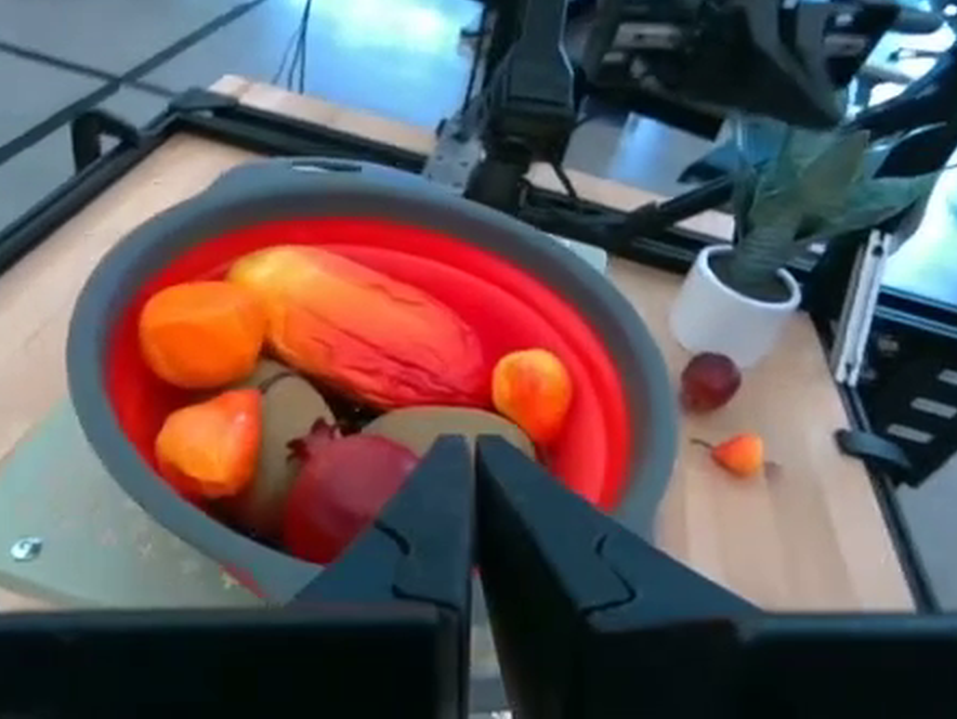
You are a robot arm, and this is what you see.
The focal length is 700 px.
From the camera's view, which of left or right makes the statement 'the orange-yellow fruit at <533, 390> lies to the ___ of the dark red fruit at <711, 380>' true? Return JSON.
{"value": "left"}
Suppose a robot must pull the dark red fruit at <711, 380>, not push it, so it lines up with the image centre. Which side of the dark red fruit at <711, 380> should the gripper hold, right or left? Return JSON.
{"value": "left"}
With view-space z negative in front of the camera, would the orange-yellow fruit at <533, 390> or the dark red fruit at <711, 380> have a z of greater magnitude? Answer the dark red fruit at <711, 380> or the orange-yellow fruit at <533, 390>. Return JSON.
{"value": "the dark red fruit"}
